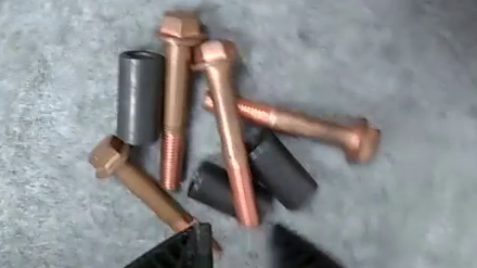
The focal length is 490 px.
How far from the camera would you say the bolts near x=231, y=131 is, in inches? 7.6 in
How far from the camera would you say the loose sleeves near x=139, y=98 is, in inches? 7.4 in
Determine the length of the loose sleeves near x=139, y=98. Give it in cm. 3.7 cm
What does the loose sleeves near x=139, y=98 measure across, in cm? 1.7 cm
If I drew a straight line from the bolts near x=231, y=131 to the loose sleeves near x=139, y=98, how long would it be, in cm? 3.8 cm
